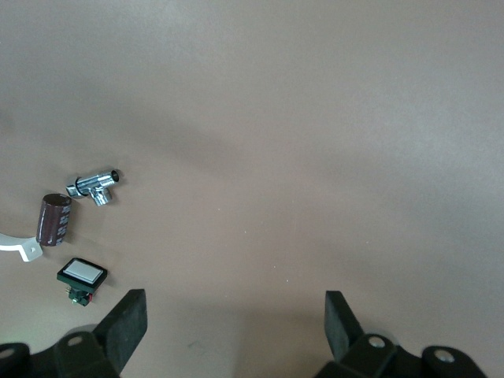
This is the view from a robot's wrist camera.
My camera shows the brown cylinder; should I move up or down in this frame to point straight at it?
up
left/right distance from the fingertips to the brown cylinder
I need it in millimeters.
226 mm to the left
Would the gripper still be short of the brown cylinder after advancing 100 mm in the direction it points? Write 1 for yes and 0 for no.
1
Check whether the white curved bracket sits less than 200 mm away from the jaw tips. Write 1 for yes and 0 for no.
0
